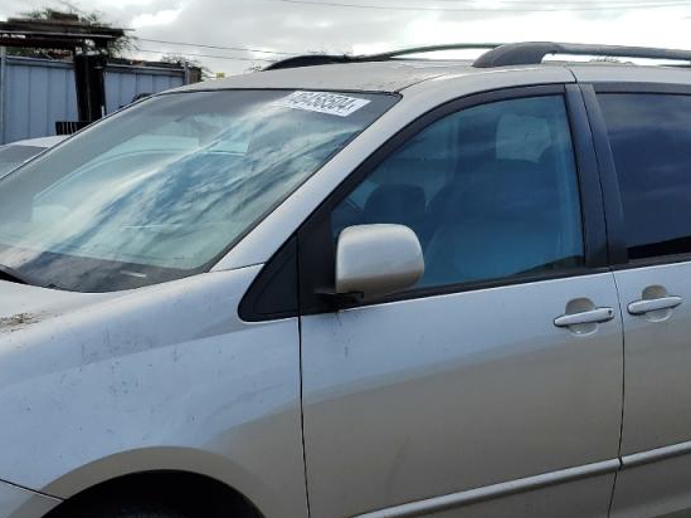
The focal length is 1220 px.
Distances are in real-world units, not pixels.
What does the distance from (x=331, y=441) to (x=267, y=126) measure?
0.98 meters

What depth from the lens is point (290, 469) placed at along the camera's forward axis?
2.78 meters

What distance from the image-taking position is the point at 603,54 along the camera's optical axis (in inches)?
153

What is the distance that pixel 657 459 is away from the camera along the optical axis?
11.6ft

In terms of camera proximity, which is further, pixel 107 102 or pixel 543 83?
pixel 107 102

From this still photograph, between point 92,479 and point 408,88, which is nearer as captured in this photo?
point 92,479

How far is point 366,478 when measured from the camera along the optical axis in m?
2.92

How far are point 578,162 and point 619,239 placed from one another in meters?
0.25

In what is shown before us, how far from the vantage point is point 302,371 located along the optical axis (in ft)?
9.20

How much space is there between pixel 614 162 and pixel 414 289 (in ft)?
2.92

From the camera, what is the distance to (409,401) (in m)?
2.97

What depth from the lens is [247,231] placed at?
114 inches

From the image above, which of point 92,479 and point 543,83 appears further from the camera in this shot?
point 543,83

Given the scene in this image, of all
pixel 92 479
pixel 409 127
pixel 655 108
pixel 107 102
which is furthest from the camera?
pixel 107 102

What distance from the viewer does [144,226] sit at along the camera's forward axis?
122 inches

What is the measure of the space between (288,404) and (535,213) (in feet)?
3.36

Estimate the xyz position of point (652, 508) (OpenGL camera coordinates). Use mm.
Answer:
(894, -729, -3597)

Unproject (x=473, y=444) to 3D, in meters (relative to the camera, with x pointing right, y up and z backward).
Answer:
(0.32, -0.47, -3.10)

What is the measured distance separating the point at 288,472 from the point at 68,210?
1.05 m

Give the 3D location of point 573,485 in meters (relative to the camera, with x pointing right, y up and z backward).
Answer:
(0.62, -0.62, -3.35)

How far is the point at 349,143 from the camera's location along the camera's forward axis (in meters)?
3.11

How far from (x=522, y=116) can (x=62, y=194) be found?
1332mm

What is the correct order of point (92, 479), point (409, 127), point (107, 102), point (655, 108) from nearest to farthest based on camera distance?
point (92, 479) < point (409, 127) < point (655, 108) < point (107, 102)
